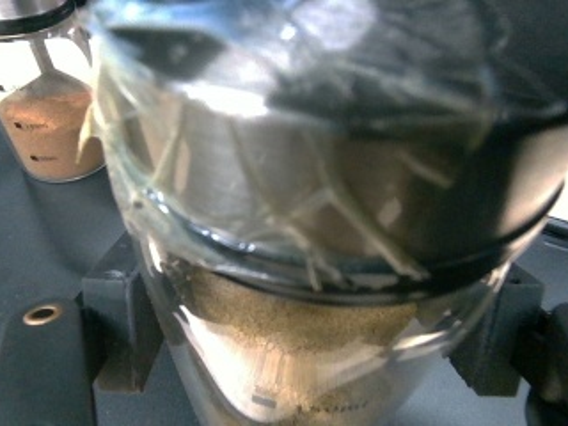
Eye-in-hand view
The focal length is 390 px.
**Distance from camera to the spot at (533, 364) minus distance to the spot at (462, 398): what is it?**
-90 mm.

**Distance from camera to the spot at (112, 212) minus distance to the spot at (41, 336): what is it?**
162 mm.

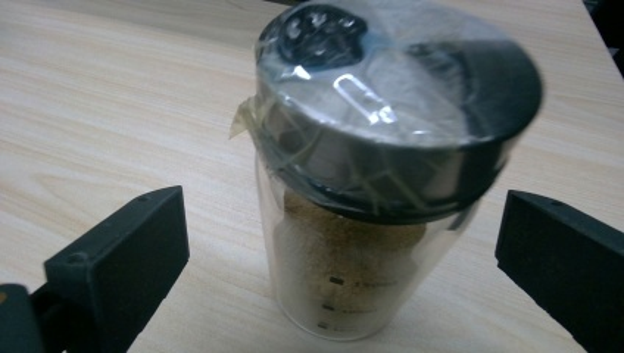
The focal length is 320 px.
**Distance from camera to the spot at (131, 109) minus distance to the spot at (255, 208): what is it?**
40 mm.

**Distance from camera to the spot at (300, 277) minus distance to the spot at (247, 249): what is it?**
-57 mm.

